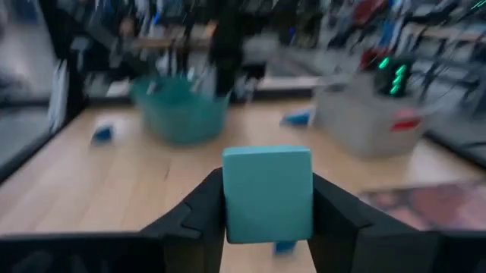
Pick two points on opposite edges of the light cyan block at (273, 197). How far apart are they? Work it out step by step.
Physical size: about 2.9 cm
Edges: (225, 197), (313, 197)
Apparent size = 313 - 225 = 88 px
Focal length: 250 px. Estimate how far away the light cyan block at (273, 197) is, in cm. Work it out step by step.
Distance from the camera = focal length * physical size / apparent size = 250 * 2.9 / 88 = 8.2 cm
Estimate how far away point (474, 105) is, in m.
2.814
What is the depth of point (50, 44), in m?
0.515
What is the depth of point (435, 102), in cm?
299.4
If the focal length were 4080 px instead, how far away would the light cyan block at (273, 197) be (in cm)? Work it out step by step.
Distance from the camera = focal length * physical size / apparent size = 4080 * 2.9 / 88 = 134.5 cm
